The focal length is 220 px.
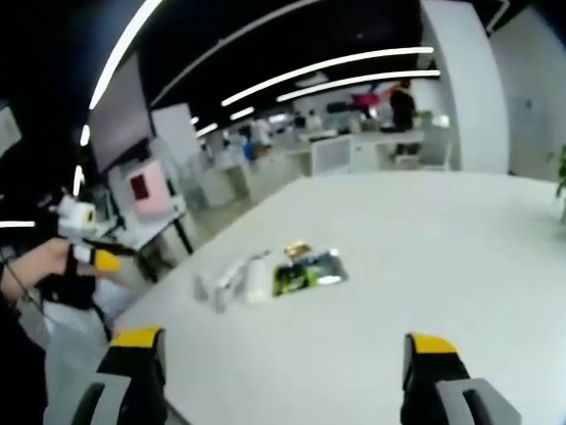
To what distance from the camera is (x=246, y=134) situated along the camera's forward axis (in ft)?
16.711

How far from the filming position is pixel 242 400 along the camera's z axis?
0.702ft

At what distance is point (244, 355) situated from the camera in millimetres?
295

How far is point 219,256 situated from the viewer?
0.646m

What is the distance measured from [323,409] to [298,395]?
0.132 ft

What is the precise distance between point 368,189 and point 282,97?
4844 millimetres

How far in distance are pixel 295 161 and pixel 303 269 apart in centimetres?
237.1

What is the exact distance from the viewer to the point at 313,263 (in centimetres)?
48.5

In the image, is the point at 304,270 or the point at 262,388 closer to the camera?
the point at 262,388

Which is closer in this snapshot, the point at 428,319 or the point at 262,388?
the point at 262,388

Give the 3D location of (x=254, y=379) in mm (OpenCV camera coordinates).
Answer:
(-41, 244, 248)

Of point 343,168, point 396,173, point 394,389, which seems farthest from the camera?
point 343,168

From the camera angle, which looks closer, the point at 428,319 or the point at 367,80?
the point at 428,319

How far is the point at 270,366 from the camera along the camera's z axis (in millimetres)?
267

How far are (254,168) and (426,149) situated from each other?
2.165 meters

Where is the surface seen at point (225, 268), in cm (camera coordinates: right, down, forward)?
(-16.0, 15.2, 57.1)

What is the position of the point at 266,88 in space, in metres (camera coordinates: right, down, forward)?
(-0.401, -3.116, 4.773)

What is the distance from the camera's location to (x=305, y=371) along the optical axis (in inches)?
9.66

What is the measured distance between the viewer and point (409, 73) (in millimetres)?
3728

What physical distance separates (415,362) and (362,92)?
546.2 cm

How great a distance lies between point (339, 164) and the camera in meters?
1.964

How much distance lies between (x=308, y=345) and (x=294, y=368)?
0.044m

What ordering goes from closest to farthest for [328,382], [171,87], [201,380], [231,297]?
[328,382], [201,380], [231,297], [171,87]
